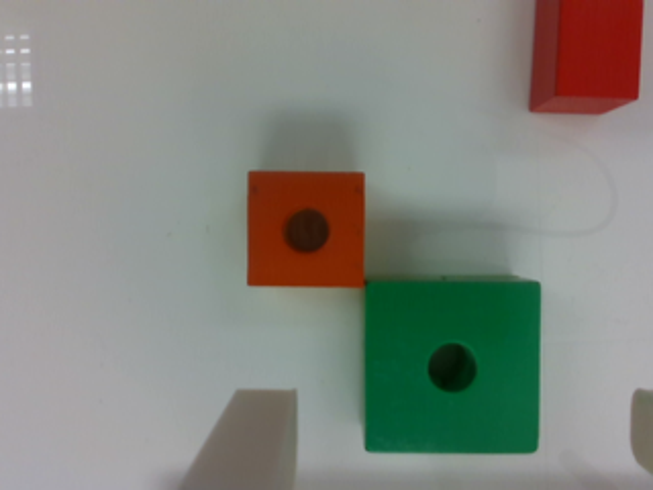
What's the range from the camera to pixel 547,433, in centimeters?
Approximately 23.9 centimeters

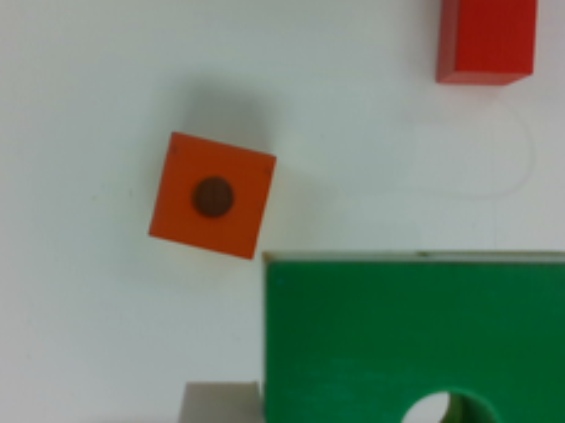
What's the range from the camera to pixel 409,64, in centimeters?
Approximately 29.2 centimeters

